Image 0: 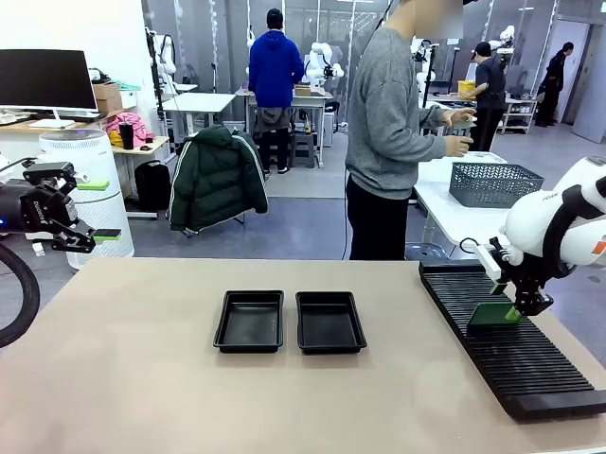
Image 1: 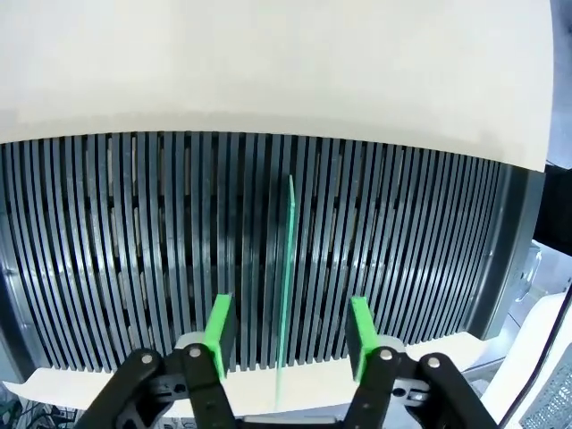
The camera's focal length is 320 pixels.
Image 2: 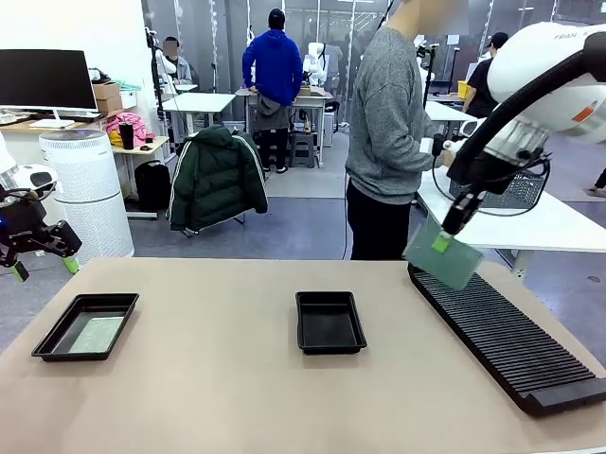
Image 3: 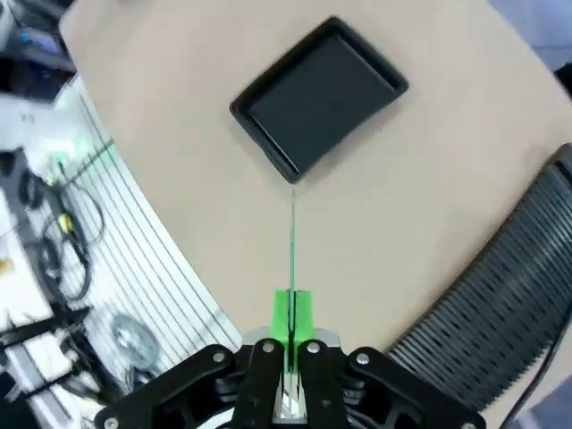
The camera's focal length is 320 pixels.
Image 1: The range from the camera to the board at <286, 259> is 20.7 cm.
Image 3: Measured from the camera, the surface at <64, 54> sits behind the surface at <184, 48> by 95.2 cm.
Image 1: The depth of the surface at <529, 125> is 26.3 cm.
